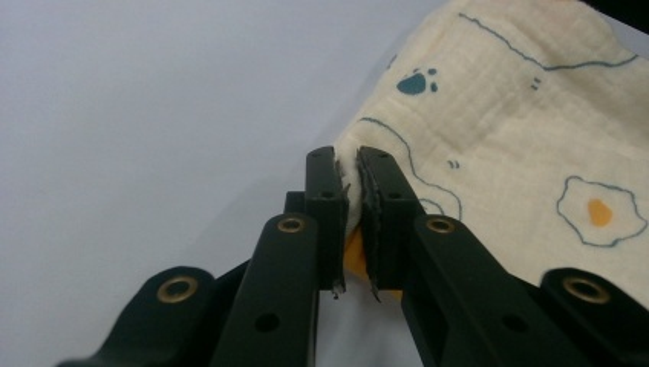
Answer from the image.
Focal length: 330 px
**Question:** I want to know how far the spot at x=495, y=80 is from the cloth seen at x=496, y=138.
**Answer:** about 1.3in

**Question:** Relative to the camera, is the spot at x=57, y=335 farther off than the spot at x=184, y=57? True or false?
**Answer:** false

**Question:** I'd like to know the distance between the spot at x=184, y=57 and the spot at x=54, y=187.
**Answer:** about 2.8in

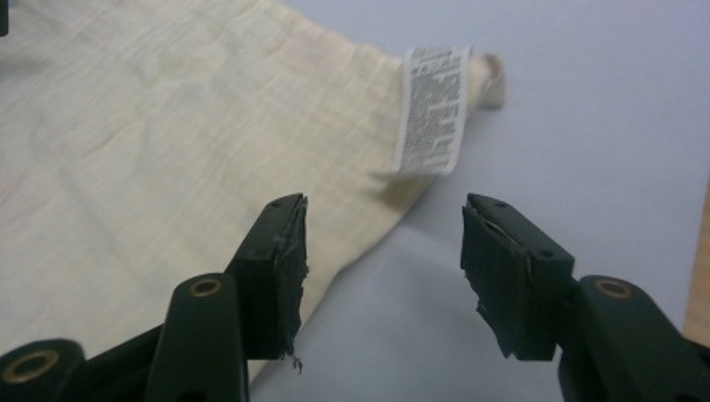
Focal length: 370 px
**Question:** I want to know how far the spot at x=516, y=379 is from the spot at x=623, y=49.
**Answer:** about 6.4in

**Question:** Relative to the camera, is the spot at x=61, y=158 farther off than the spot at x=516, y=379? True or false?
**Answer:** true

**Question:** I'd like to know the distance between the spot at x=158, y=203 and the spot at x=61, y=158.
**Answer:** about 2.5in

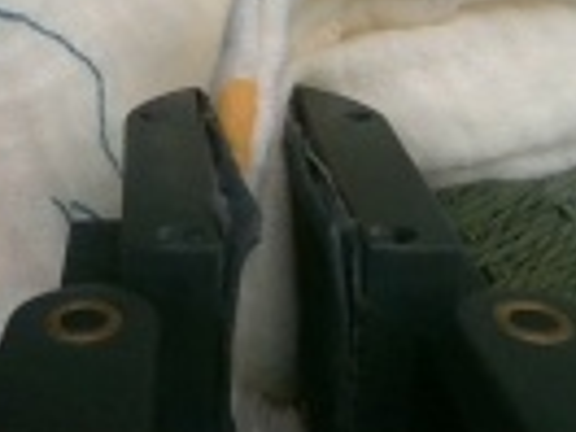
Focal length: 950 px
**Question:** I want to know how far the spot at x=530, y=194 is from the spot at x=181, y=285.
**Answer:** about 6.8in

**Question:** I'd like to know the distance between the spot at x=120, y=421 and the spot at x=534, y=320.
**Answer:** about 1.3in

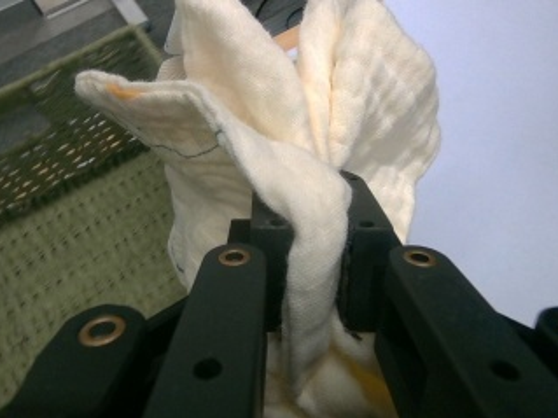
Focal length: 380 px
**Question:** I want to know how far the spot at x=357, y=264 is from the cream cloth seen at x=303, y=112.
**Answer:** about 2.0in

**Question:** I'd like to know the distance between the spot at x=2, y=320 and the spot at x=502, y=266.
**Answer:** about 15.9in

